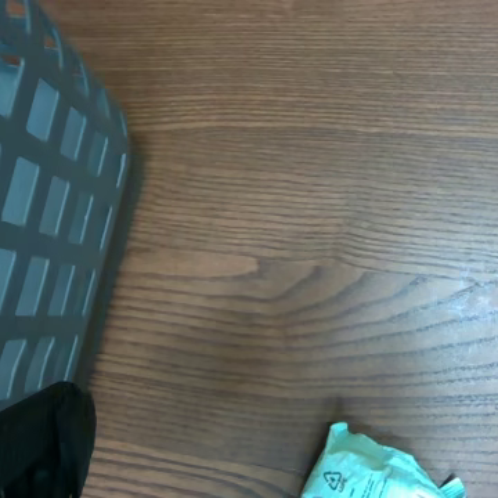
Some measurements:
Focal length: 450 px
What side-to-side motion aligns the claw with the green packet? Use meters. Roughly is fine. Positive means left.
-0.03
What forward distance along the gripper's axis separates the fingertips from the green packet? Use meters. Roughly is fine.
0.09
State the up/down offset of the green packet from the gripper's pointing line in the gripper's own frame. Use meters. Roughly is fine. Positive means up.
-0.13
